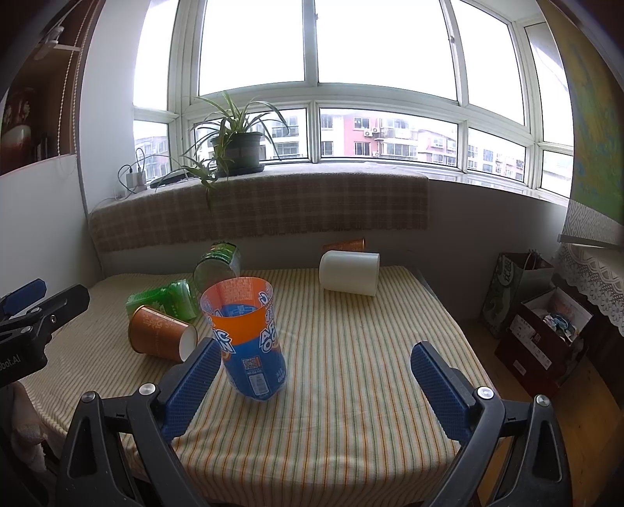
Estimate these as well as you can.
Q: For my lab report, what is the width of the white cup? (in cm) Reply in plain English.
A: Probably around 6.8 cm.
Q: What is the real-world size of the white cup at its longest? (in cm) Reply in plain English.
A: Maybe 9.9 cm.
